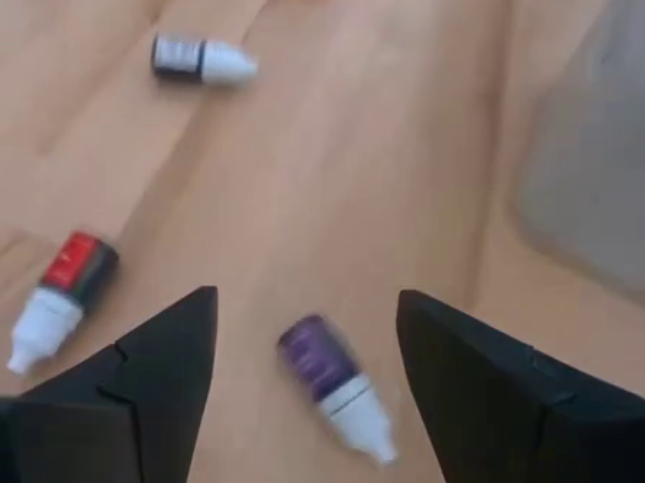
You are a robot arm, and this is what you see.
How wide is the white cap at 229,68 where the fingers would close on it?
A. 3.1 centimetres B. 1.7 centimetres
B
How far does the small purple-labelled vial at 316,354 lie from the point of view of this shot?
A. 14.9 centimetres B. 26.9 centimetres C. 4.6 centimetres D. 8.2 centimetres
A
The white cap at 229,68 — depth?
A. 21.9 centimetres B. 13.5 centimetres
A
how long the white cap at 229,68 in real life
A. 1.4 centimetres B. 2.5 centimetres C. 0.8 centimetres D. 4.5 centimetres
B
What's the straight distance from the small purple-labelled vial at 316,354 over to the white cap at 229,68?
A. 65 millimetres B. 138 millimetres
B
